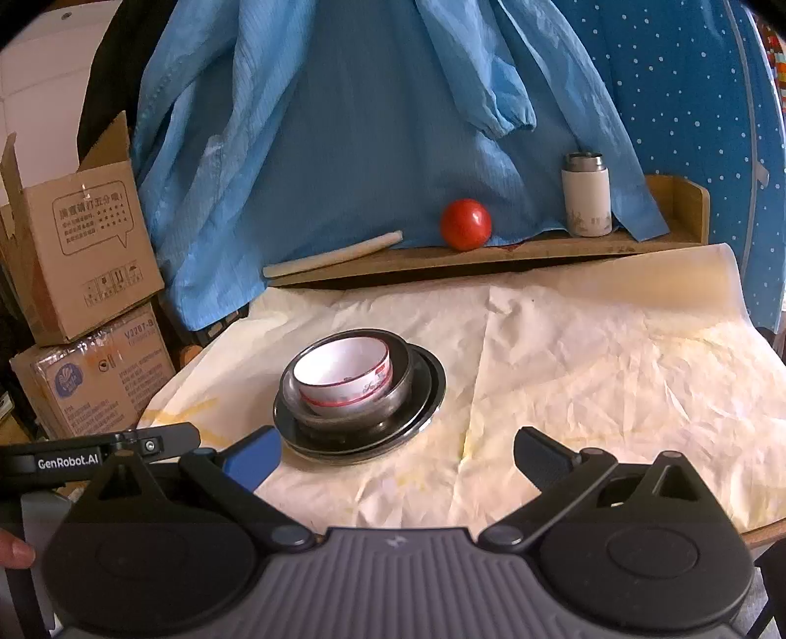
If one person said the white flask is left of the red ball and another said the red ball is left of the white flask, which claim would be wrong, the first claim or the second claim?
the first claim

If the wrist rolled 180 degrees so the camera is upside down, would the white flask show up to the right or left of the red ball?
left

